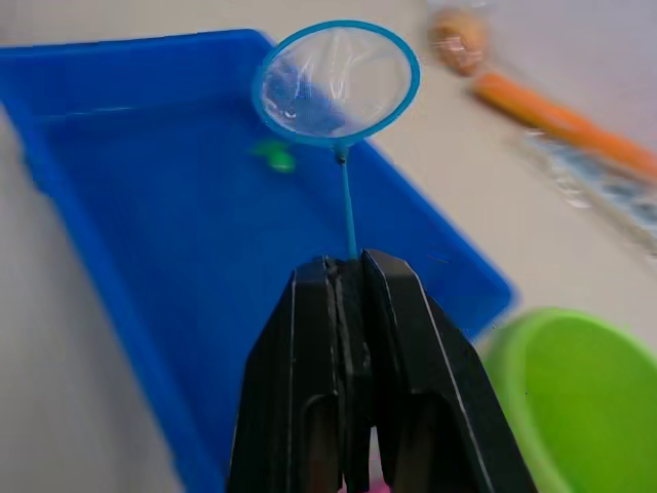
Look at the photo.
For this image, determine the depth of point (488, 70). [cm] 61.0 centimetres.
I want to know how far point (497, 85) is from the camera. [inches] 21.5 inches.
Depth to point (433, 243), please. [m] 0.263 metres.
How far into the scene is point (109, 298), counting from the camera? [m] 0.168 metres.
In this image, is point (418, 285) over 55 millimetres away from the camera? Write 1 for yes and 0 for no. 1
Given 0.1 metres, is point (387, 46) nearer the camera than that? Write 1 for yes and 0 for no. 0
